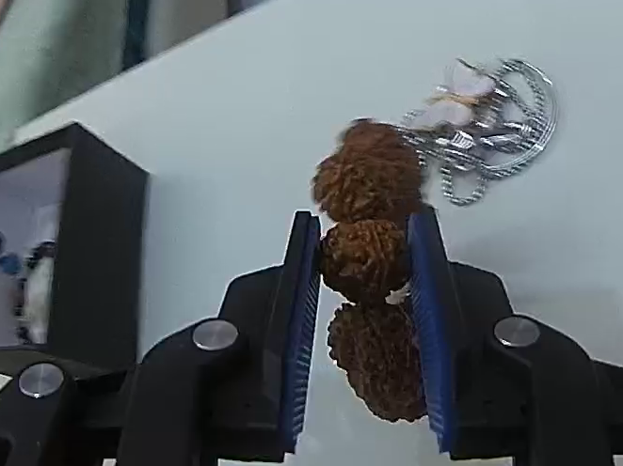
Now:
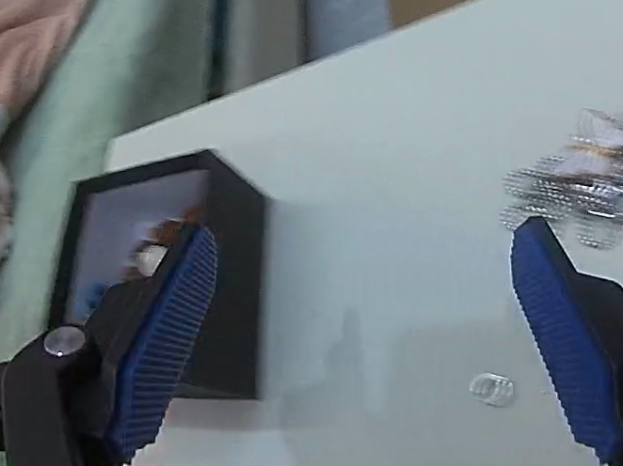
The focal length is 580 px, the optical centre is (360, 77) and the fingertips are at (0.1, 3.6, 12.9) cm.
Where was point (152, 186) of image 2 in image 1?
[32, 167]
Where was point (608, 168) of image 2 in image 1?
[472, 118]
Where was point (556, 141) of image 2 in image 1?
[424, 93]
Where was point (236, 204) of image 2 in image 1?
[107, 179]
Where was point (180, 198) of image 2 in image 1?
[52, 177]
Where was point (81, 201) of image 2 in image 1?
out of view
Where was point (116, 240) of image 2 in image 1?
[4, 223]
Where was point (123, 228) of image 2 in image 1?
[10, 211]
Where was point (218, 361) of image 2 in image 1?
[85, 336]
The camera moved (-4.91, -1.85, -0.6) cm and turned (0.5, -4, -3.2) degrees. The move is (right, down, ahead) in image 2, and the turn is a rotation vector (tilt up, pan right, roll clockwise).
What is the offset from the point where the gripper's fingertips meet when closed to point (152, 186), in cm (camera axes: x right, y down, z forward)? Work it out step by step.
Match in image 1: (32, 167)
Lens distortion: too large to triangulate
Estimated depth ~ 30.9 cm
Right of the camera ~ -11.7 cm
Down from the camera ~ 6.2 cm
Offset = (right, down, depth) - fingertips = (-11.7, 6.2, 30.9) - (0.1, 3.6, 12.9) = (-11.8, 2.6, 18.0) cm
Between the fingers? no
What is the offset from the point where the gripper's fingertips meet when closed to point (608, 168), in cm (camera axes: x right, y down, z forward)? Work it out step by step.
Match in image 1: (472, 118)
Lens distortion: too large to triangulate
Estimated depth ~ 23.8 cm
Right of the camera ~ 11.0 cm
Down from the camera ~ 4.1 cm
Offset = (right, down, depth) - fingertips = (11.0, 4.1, 23.8) - (0.1, 3.6, 12.9) = (10.9, 0.5, 10.9) cm
Between the fingers? no
